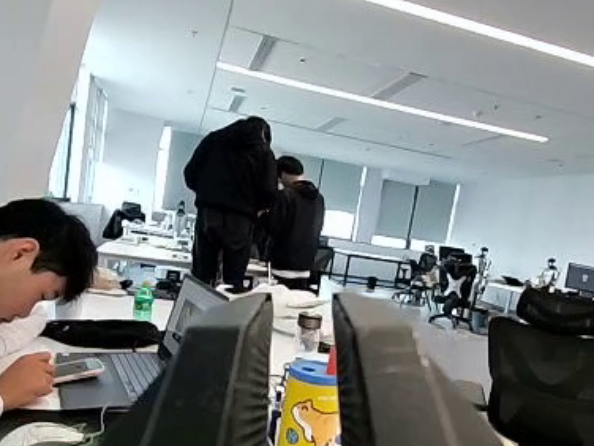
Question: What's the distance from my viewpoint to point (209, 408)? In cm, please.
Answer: Around 6 cm.

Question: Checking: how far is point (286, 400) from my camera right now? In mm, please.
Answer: Point (286, 400) sits about 653 mm away.

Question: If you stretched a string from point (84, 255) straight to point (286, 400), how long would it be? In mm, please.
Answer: ~609 mm

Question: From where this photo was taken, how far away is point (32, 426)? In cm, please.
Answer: 72 cm or so.

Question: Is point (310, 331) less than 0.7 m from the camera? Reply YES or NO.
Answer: NO

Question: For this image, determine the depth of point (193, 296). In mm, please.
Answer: Roughly 1159 mm.

